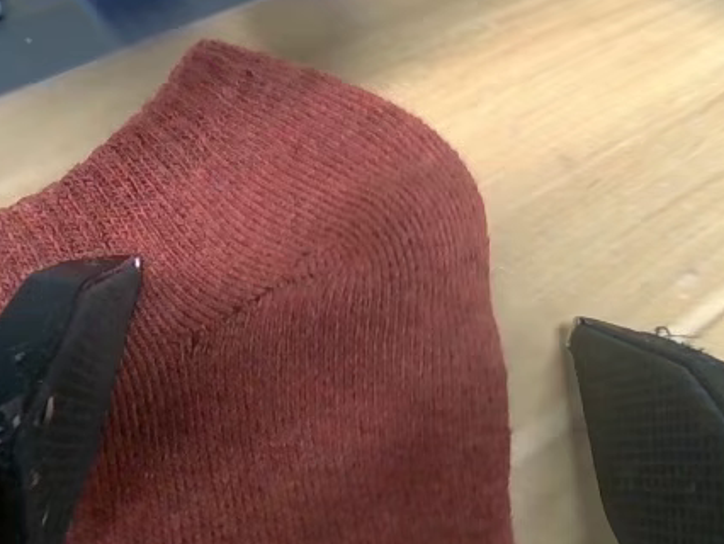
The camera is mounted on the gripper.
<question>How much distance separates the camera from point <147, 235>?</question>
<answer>Point <147, 235> sits about 4.2in away.</answer>
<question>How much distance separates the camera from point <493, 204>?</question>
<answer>Point <493, 204> sits about 5.0in away.</answer>
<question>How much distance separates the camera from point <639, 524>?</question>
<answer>Point <639, 524> sits about 3.3in away.</answer>
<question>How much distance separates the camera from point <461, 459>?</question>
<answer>Point <461, 459> sits about 3.8in away.</answer>
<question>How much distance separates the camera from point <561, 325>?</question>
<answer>Point <561, 325> sits about 4.6in away.</answer>
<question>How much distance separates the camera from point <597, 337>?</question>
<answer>Point <597, 337> sits about 3.8in away.</answer>
